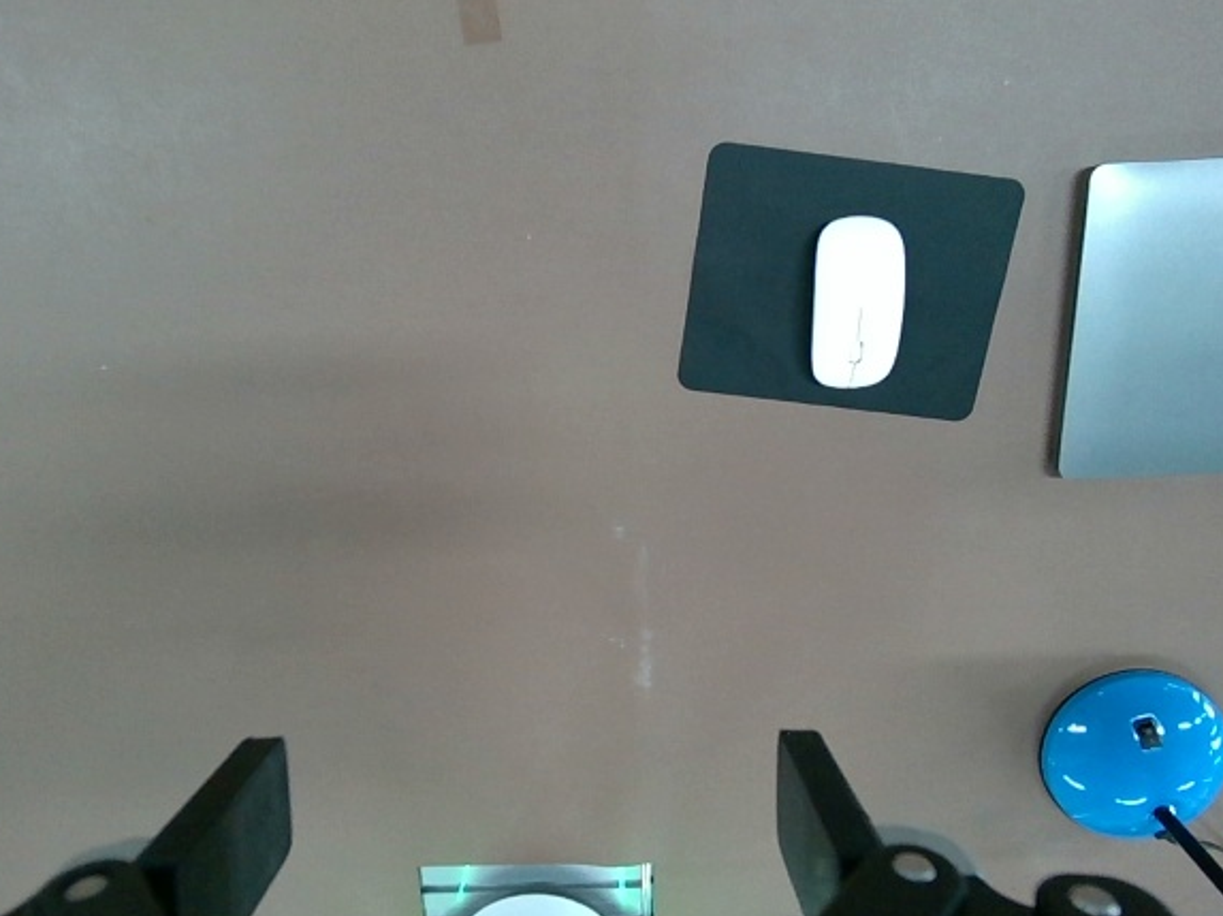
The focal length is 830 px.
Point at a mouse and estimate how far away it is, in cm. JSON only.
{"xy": [861, 250], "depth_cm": 52.8}
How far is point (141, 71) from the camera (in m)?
0.520
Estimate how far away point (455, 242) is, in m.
0.547
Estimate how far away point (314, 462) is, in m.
0.590
